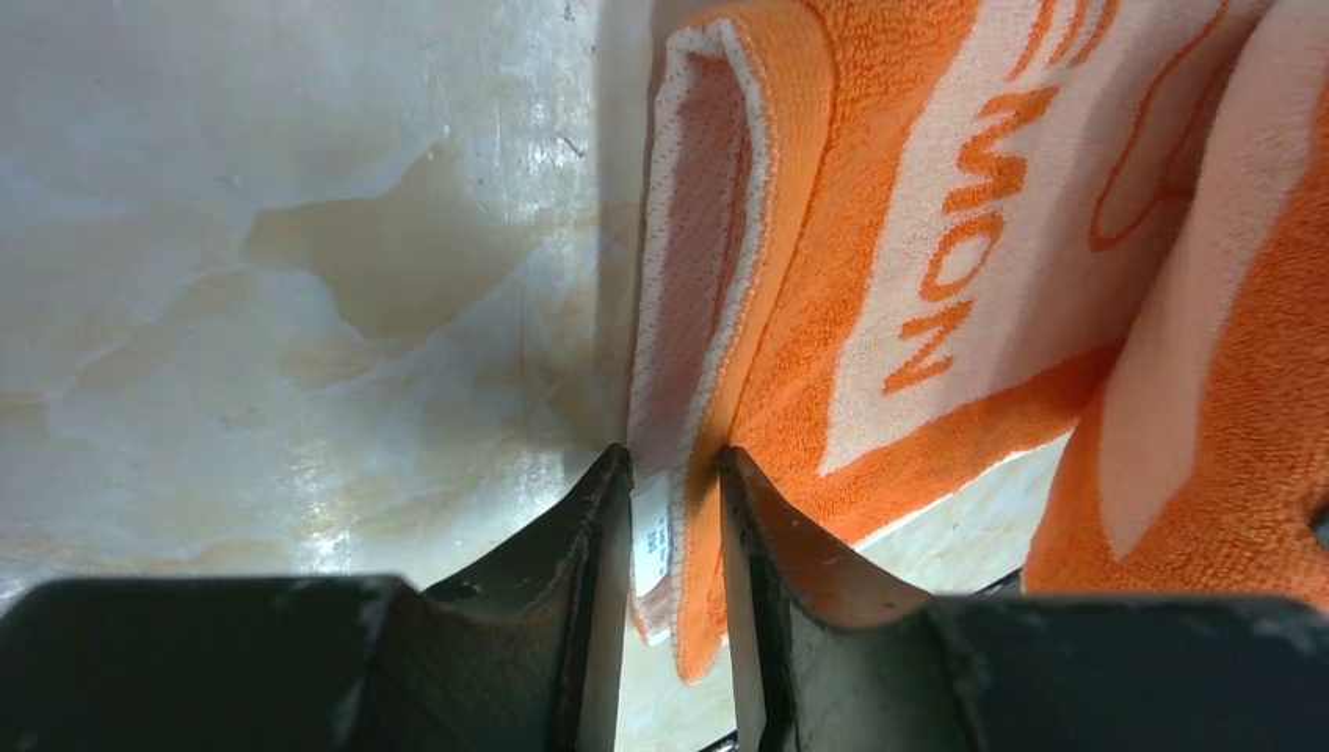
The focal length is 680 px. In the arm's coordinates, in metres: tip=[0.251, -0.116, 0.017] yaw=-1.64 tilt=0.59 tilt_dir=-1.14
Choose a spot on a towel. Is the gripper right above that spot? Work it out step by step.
Towel: pixel (944, 231)
Spot straight below the gripper: (675, 463)
Offset right in the picture ≈ 0.073 m
Offset up in the picture ≈ 0.039 m
Picture right, in the arm's axes = (cos(yaw), sin(yaw)) = (cos(-1.64), sin(-1.64)) = (-0.069, -0.998)
Picture up, in the arm's axes = (-sin(yaw), cos(yaw)) = (0.998, -0.069)
Move = offset right × picture right + offset up × picture up = 0.073 × (-0.069, -0.998) + 0.039 × (0.998, -0.069) = (0.034, -0.076) m
Goal = tip + move = (0.251, -0.116) + (0.034, -0.076) = (0.285, -0.192) m
Distance to move = √(0.034² + (-0.076)²) = 0.083 m
Lined up (within 0.02 m)? 0.083 ≥ 0.02, so no
